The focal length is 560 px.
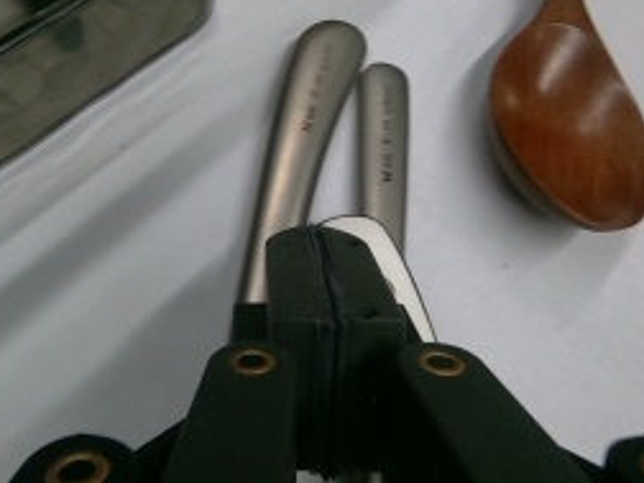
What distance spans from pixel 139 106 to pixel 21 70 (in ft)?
0.111

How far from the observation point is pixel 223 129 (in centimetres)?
13.6

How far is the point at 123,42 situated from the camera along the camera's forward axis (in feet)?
0.402

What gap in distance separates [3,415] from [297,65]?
0.103 meters

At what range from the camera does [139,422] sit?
10.6 centimetres

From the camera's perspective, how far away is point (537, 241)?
0.465 feet

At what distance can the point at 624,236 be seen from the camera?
14.8cm

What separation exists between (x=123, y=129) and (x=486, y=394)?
10.3cm

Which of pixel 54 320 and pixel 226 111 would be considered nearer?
pixel 54 320

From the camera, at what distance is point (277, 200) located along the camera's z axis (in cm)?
12.5

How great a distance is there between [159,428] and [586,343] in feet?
0.317

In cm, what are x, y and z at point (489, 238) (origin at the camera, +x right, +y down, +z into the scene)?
(4.0, -0.1, 13.9)

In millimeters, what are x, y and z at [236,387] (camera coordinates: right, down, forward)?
(-10, 17, 64)

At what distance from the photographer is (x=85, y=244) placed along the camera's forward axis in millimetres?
117

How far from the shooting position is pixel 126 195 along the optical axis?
0.406 ft

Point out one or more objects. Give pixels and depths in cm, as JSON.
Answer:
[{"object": "wooden spoon", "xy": [571, 123], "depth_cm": 13.9}]

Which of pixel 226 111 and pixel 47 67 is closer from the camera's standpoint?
pixel 47 67

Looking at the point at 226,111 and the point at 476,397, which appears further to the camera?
the point at 226,111
